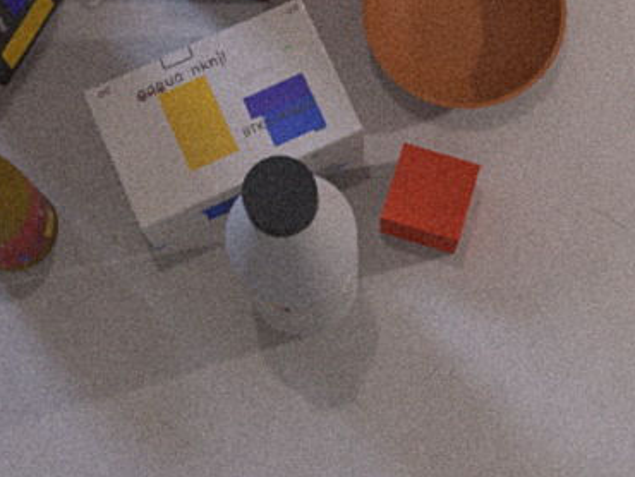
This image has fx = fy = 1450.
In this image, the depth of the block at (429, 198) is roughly 0.757 metres.
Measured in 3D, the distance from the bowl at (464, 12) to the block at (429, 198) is 0.124 metres.
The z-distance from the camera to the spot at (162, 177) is 0.740 metres.
